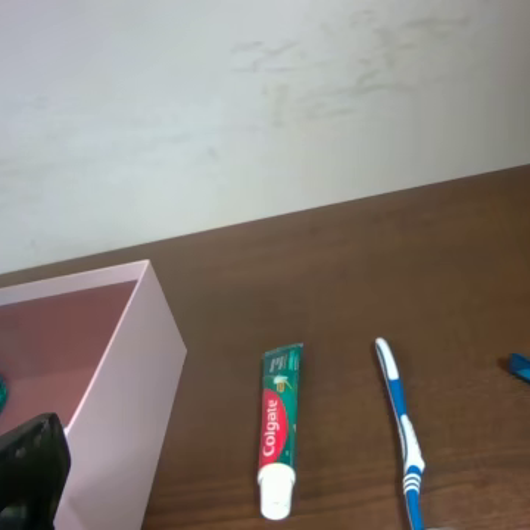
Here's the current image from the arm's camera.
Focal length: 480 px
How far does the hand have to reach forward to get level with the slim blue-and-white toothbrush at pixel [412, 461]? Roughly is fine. 5 inches
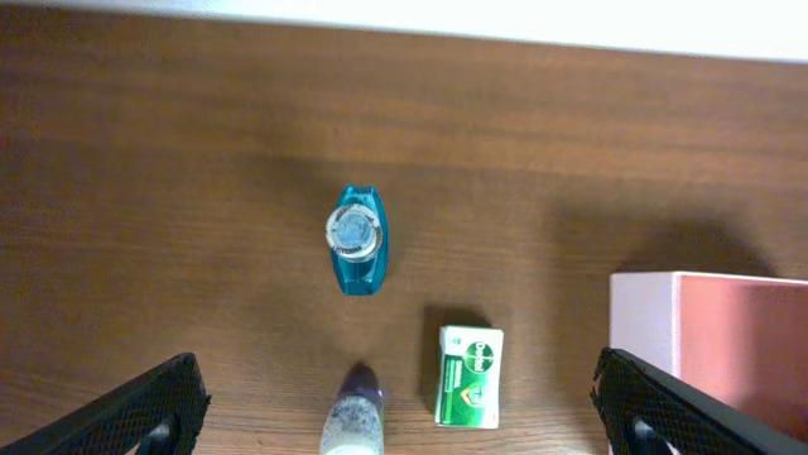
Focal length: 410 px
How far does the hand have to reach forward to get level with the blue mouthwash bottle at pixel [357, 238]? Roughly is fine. 5 inches
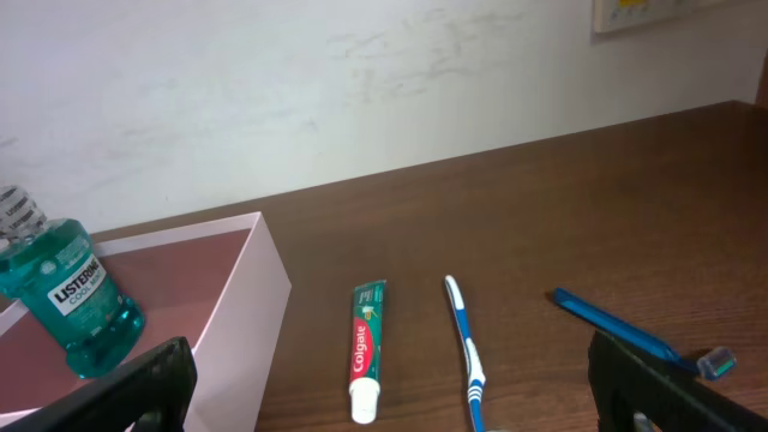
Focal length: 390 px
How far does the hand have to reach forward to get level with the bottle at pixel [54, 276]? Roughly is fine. 7 inches
